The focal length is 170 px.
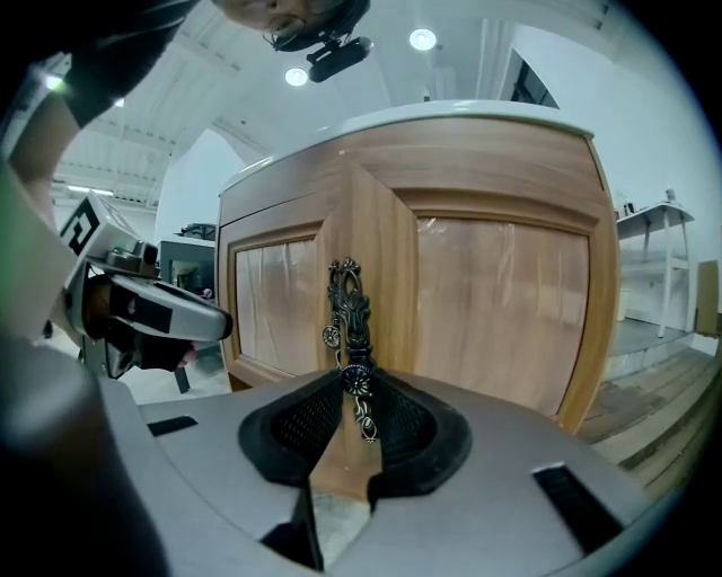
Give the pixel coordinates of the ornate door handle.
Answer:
[357,381]

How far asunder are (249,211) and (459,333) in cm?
31.1

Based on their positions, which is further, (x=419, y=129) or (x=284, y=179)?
(x=284, y=179)

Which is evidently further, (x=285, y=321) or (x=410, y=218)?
(x=285, y=321)

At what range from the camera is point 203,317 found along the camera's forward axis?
109mm

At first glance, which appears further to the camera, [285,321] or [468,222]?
[285,321]

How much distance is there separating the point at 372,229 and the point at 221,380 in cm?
117.1

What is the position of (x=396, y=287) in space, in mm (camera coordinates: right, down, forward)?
(33, 6, 146)

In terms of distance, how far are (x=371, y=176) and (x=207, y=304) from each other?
19.4cm

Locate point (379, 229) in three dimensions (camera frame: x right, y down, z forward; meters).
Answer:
(0.019, -0.047, 0.150)

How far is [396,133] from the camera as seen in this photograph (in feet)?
0.460

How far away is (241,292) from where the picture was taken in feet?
0.797

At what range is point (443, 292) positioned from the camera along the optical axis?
139mm

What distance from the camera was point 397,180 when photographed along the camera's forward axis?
0.143 meters

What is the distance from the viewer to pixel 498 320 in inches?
4.77

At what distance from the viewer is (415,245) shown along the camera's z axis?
0.144 metres

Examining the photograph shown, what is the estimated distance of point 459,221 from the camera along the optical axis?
0.132 metres

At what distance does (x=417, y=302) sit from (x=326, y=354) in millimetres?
111
